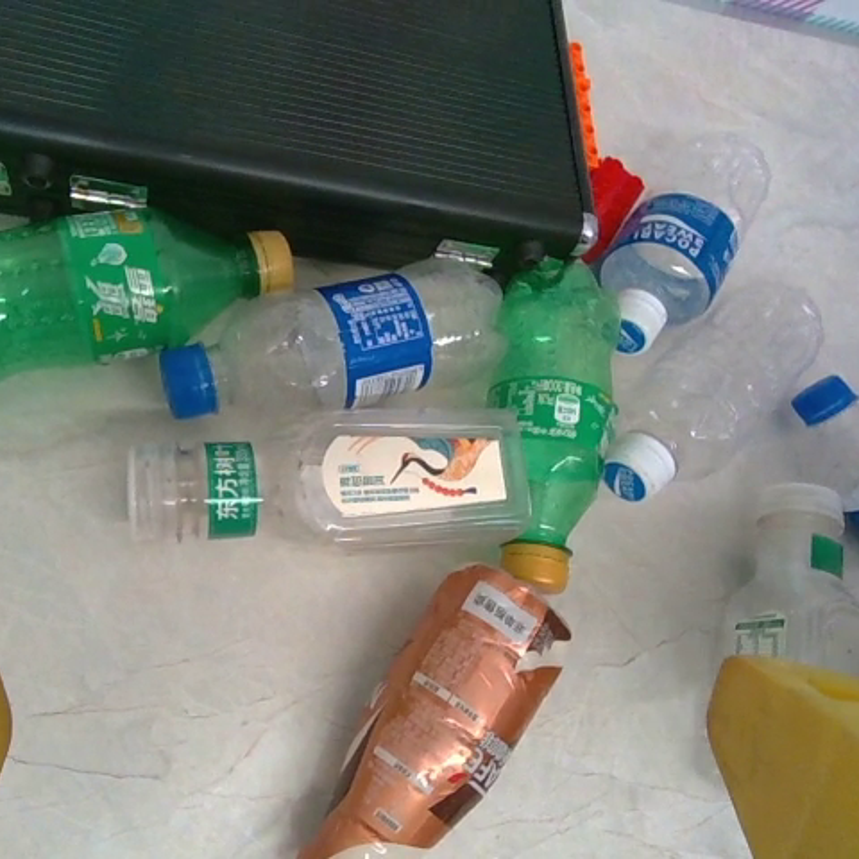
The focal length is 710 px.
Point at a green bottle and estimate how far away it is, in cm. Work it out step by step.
Position in the image: (101, 285)
Edges: (73, 217), (93, 360)
Size in pixels = √((93 - 73)² + (360 - 217)²) = 144 px
True size ≈ 5.6 cm
Depth = focal length × true size / size in pixels = 710 × 5.6 / 144 = 27.6 cm
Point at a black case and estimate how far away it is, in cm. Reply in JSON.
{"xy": [374, 129], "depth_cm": 32.3}
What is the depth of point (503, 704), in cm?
26.6
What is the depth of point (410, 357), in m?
0.306
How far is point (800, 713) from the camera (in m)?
0.076
